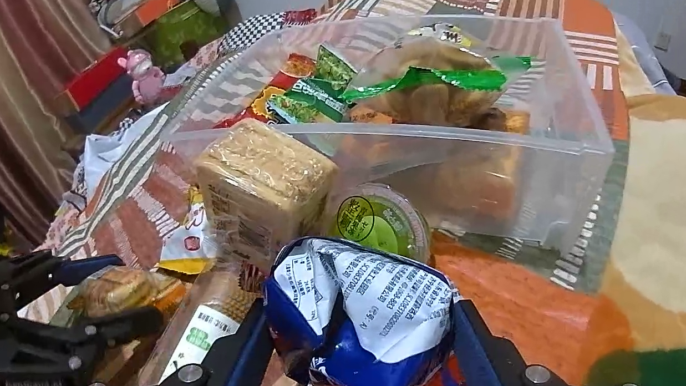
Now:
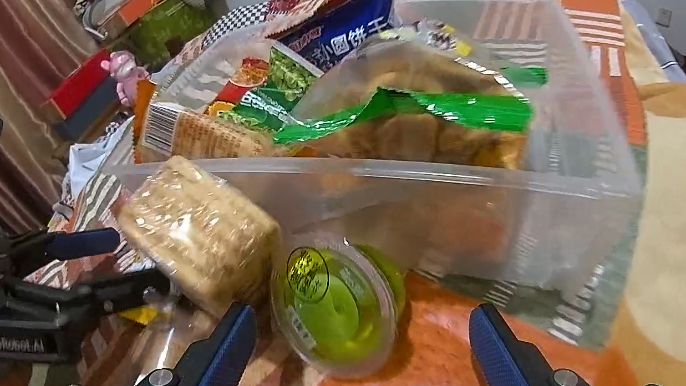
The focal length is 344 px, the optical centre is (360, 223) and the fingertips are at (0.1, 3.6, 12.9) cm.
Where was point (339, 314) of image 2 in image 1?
[381, 247]
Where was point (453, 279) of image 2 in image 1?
[470, 237]
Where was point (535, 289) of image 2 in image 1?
[538, 248]
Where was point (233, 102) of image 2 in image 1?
[284, 89]
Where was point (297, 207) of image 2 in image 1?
[347, 166]
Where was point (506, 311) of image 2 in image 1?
[514, 262]
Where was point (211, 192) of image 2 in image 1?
[282, 142]
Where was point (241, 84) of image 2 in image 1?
[291, 74]
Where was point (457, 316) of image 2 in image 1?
[476, 266]
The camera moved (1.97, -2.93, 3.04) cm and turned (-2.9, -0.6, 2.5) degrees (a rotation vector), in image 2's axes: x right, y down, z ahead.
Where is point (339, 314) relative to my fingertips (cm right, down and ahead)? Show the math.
Same point in image 1: (381, 247)
Lens distortion: small
Corrected for the turn = (381, 247) rotated by (2.9, 0.6, -2.5) degrees = (385, 229)
Shift in y = 229 - 314 = -85 px
Pixels from centre = 229 - 223 = 6 px
Depth = (focal length × move down - pixels from centre × move ahead) / shift = (344 × (-2.93) - 6 × 3.04) / (-85) = (-1007.92 - 18.24) / (-85) = -1026.16 / (-85) = 12.1 cm
Right of the camera = (x - centre x) × depth / focal length = (339 - 360) × 12.1 / 344 = -0.7 cm
Down from the camera = (y - centre y) × depth / focal length = (314 - 223) × 12.1 / 344 = 3.2 cm
Offset = (right, down, depth) - fingertips = (-0.7, 3.2, 12.1) - (0.1, 3.6, 12.9) = (-0.8, -0.4, -0.8) cm
Between the fingers? yes
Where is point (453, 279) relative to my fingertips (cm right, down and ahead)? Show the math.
Same point in image 1: (470, 237)
Lens distortion: small
Corrected for the turn = (470, 237) rotated by (2.9, 0.6, -2.5) degrees = (474, 215)
Shift in y = 215 - 279 = -64 px
Pixels from centre = 215 - 223 = -8 px
Depth = (focal length × move down - pixels from centre × move ahead) / shift = (344 × (-2.93) - (-8) × 3.04) / (-64) = (-1007.92 - (-24.32)) / (-64) = -983.6 / (-64) = 15.4 cm
Right of the camera ≈ 4.3 cm
Down from the camera ≈ 2.6 cm
Offset = (right, down, depth) - fingertips = (4.3, 2.6, 15.4) - (0.1, 3.6, 12.9) = (4.2, -1.0, 2.5) cm
Between the fingers? no
